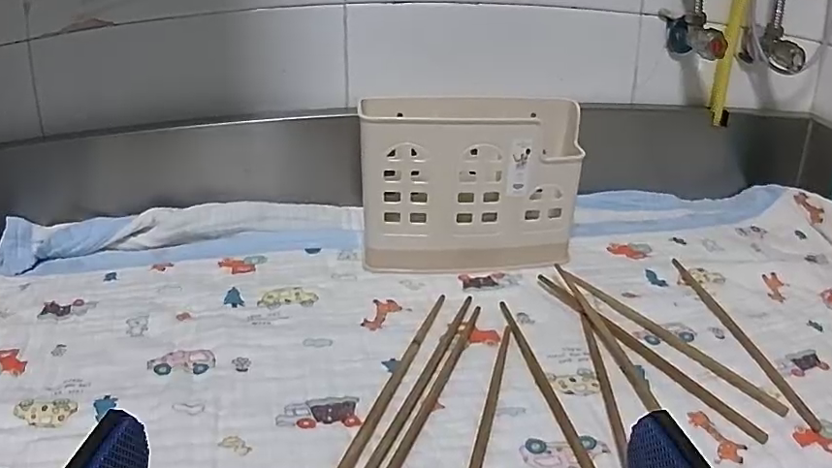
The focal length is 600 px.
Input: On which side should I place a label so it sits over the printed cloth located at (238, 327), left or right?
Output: Left.
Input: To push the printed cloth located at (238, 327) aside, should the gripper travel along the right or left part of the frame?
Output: Left.
